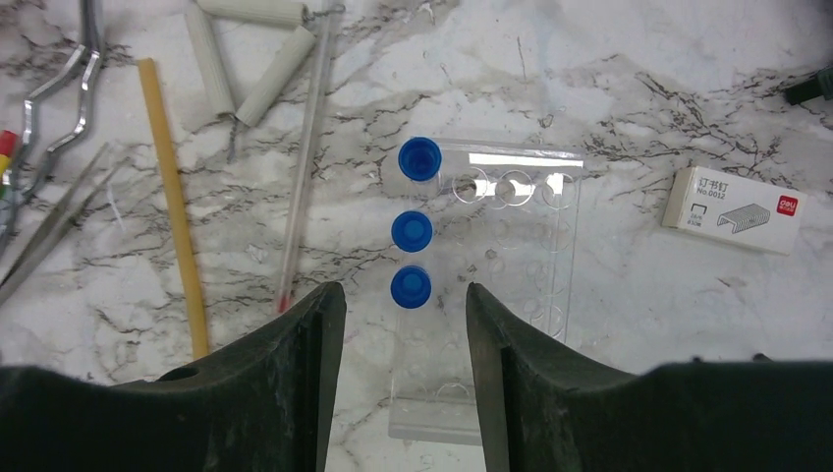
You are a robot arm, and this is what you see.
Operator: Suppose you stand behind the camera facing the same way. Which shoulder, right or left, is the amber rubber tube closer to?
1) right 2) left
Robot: 2
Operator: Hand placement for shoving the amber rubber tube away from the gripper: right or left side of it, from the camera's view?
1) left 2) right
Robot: 2
